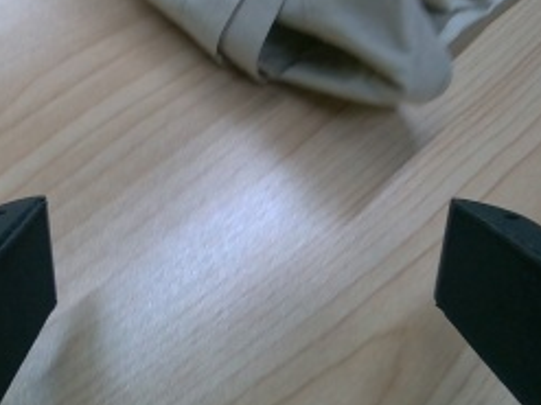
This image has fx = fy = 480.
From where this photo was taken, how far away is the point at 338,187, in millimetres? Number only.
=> 142
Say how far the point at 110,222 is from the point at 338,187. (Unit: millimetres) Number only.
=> 66
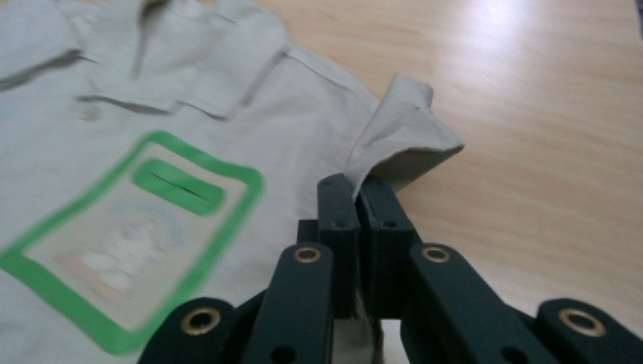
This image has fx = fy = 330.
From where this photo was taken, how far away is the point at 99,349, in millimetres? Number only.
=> 142
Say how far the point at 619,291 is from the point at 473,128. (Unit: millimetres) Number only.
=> 106
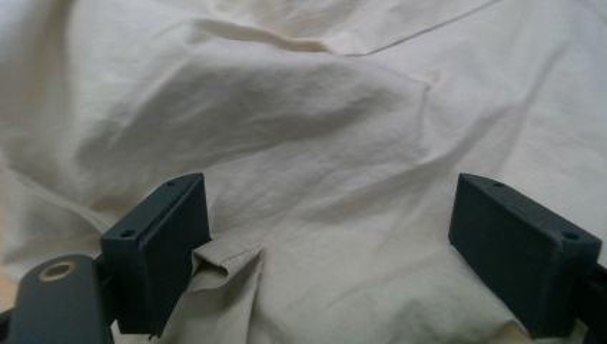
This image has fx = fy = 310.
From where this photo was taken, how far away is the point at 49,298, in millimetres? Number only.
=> 54
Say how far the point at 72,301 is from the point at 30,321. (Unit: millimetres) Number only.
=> 5
